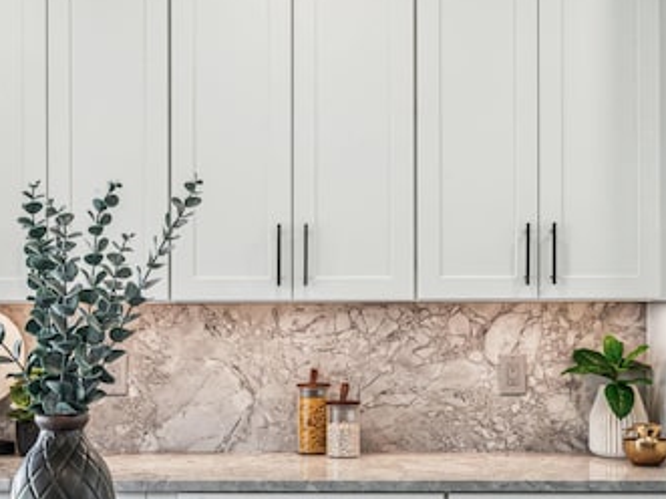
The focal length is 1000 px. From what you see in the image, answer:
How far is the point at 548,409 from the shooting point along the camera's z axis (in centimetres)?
324

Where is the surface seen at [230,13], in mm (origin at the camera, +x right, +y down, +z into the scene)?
(-303, -692, 2985)

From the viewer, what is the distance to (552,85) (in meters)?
3.00

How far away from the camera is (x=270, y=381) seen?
3.22 m

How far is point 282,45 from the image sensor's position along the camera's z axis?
298 centimetres

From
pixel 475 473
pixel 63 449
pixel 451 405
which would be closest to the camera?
pixel 63 449

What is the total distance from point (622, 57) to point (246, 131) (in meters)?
1.12

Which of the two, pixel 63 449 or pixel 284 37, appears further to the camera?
pixel 284 37

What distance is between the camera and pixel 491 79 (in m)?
3.00

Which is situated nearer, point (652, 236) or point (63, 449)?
point (63, 449)

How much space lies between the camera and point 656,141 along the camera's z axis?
2.99 meters

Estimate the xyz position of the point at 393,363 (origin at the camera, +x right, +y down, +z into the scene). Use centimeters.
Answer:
(20, 37, 324)

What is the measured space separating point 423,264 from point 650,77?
0.86 metres

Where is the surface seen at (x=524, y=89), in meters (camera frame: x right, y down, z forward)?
(0.56, -0.47, 2.99)

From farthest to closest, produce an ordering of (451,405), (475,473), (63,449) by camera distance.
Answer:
1. (451,405)
2. (475,473)
3. (63,449)

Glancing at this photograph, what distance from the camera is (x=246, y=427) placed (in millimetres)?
3198

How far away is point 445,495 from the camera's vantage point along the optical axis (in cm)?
262

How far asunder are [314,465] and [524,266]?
84 centimetres

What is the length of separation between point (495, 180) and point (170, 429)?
1.30 m

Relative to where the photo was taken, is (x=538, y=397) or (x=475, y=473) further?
(x=538, y=397)

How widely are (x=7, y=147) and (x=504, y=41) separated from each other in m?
1.49

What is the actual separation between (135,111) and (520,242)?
1.19 meters

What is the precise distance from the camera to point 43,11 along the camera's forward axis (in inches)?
117
